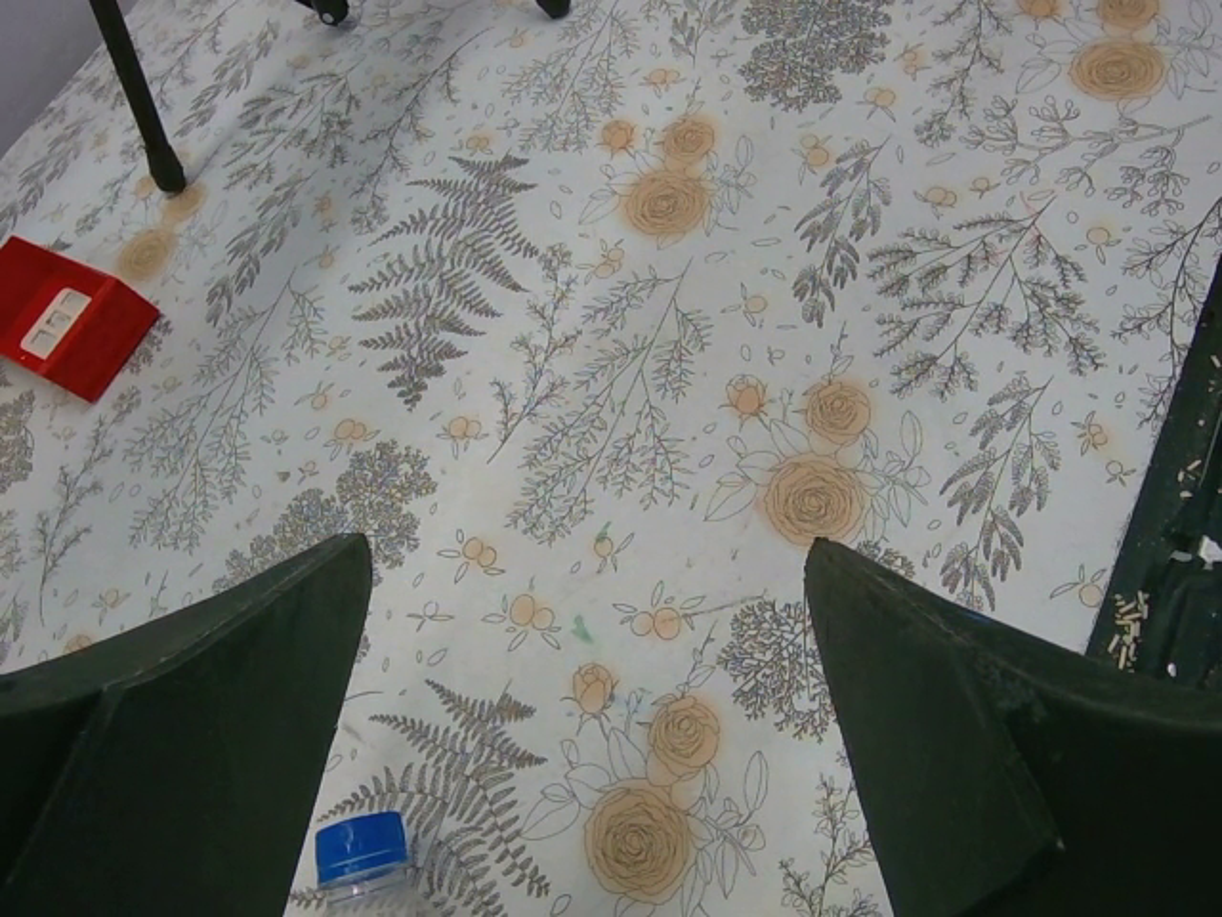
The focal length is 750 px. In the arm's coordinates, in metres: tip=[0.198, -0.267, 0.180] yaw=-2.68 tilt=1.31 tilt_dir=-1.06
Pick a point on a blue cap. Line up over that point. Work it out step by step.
Blue cap: pixel (367, 841)
Where the gripper would land: (674, 678)
Error right in the picture ~ -0.101 m
Error up in the picture ~ -0.058 m
Picture right, in the arm's axes = (cos(yaw), sin(yaw)) = (cos(-2.68), sin(-2.68)) = (-0.895, -0.445)
Picture up, in the arm's axes = (-sin(yaw), cos(yaw)) = (0.445, -0.895)
Move = error right * picture right + error up * picture up = -0.101 * (-0.895, -0.445) + (-0.058) * (0.445, -0.895) = (0.065, 0.097) m
New position = tip + move = (0.198, -0.267) + (0.065, 0.097) = (0.263, -0.170) m
Distance to move = sqrt(0.065**2 + 0.097**2) = 0.117 m
Lined up already (within 0.02 m)? 0.117 >= 0.02, so no
